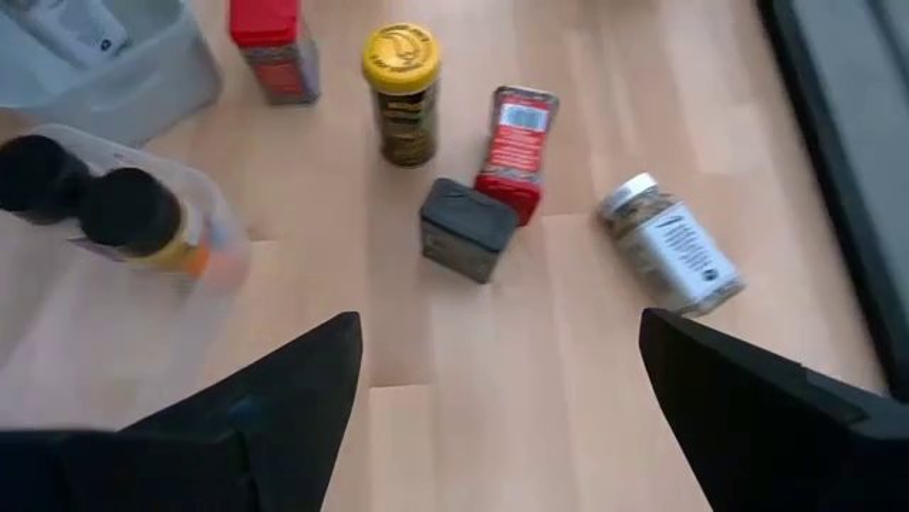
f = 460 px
(1) What size is the seasoning jar at [686, 272] along its longest edge? Give it in centimeters. Number only.
Solution: 10.6
